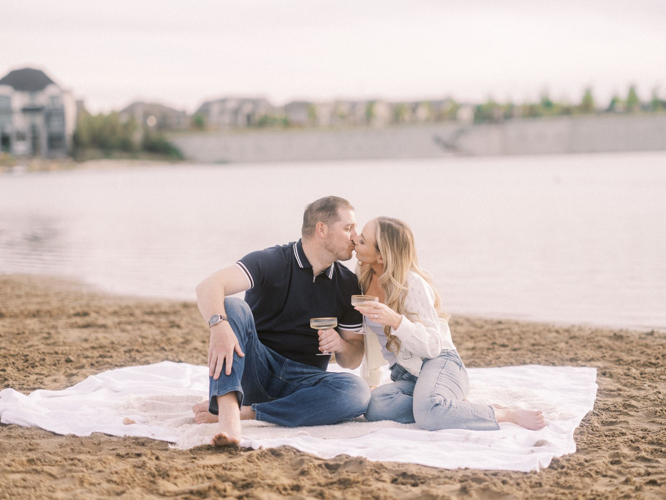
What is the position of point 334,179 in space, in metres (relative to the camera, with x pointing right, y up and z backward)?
(0.10, 4.27, -42.28)

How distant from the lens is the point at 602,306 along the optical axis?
25.9 ft

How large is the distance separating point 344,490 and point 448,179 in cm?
3916

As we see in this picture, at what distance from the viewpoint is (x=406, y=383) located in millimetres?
4105

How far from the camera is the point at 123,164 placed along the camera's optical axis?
7129 centimetres

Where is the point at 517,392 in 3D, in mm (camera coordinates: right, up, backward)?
(1221, -943, -4562)

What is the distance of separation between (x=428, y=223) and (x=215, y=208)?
28.7 feet

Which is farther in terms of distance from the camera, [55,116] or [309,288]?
[55,116]

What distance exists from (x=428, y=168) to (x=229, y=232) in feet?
147

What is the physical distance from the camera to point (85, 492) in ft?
9.66

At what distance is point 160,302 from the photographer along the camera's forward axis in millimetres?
8508

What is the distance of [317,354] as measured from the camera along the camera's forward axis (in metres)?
4.02

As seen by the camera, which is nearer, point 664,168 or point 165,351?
point 165,351

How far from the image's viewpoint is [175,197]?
2959 cm

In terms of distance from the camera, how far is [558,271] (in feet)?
34.1

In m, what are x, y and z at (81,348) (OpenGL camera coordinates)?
(-2.20, -0.86, -6.10)

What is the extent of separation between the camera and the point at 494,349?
613 cm

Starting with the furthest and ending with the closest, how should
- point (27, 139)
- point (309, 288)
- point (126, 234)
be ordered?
point (27, 139) > point (126, 234) > point (309, 288)

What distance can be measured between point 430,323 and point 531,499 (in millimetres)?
1199

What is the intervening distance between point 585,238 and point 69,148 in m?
69.8

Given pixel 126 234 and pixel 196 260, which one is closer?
pixel 196 260

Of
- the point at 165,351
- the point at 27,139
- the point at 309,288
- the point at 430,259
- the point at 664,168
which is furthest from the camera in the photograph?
the point at 27,139

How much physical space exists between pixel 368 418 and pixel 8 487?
191 centimetres
